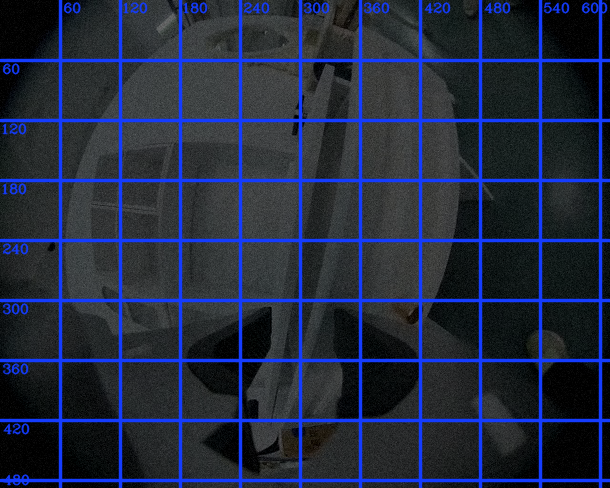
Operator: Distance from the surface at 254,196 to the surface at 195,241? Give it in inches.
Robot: The surface at 254,196 lies at a distance from the surface at 195,241 of about 16.1 in.
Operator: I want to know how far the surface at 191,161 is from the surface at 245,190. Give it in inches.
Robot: The vector from the surface at 191,161 to the surface at 245,190 has a length of 12.3 in.
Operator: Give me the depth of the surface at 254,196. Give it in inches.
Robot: The camera sees the surface at 254,196 at a depth of 27.6 in.
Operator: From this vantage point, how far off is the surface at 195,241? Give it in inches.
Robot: The distance between the lens and the surface at 195,241 is 27.1 in.
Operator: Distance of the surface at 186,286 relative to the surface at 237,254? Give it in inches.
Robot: As the crow flies, the surface at 237,254 to the surface at 186,286 is 13.6 in.
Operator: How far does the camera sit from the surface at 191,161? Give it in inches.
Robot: Measured from the camera, the surface at 191,161 is 21.3 in away.
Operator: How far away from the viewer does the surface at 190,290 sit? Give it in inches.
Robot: The scene depth at the surface at 190,290 is 24.5 in.
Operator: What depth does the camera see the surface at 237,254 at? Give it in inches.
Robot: The range from the camera to the surface at 237,254 is 29.1 in.
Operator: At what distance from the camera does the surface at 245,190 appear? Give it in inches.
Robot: The surface at 245,190 is at a depth of 27.1 in.
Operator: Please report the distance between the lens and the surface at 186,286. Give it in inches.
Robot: By my estimate, the surface at 186,286 is 25.3 in from the camera.
